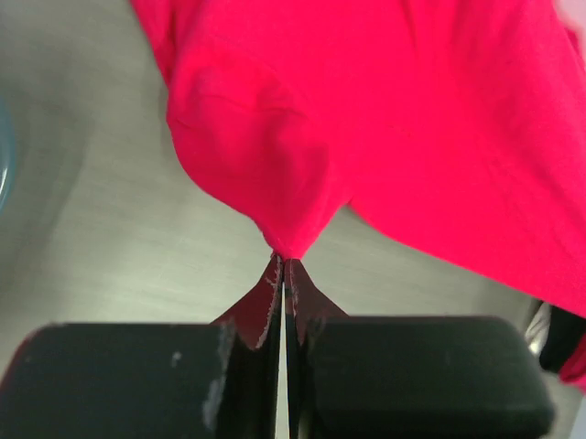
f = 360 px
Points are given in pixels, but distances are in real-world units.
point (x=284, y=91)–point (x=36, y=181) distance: 204mm
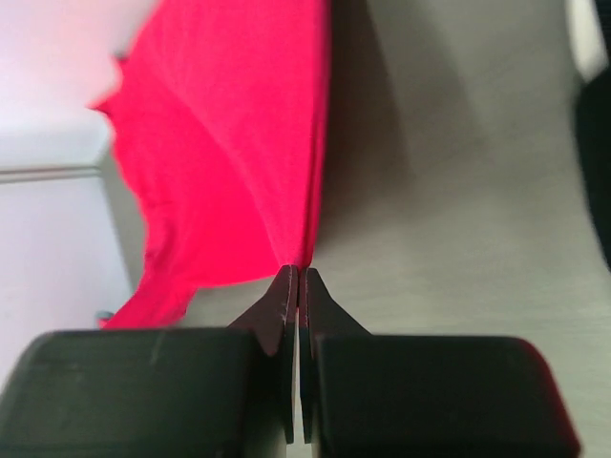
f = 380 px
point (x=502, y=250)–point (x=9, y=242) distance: 902mm
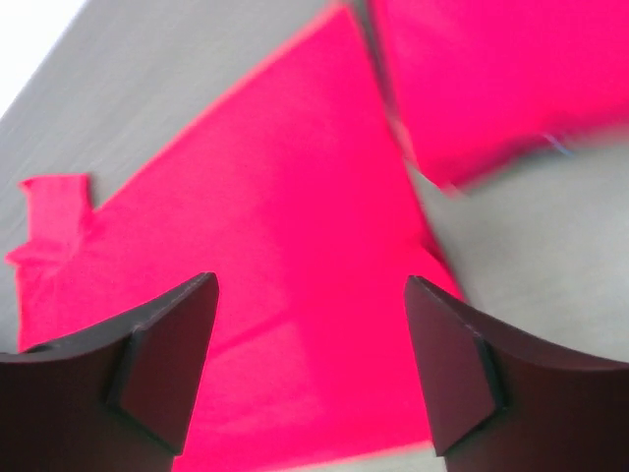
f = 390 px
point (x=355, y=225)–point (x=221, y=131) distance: 168mm
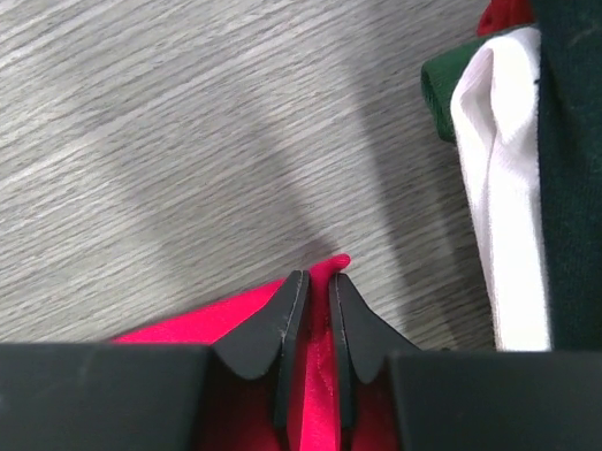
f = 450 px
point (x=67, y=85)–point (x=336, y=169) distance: 90mm
